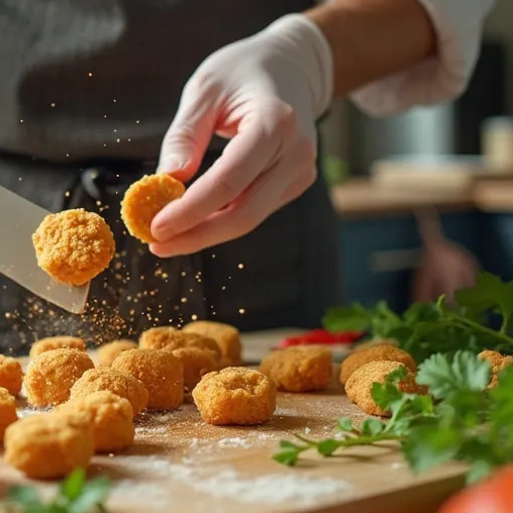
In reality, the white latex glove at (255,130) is 0.11m wide.
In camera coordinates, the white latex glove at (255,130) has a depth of 1.25m.
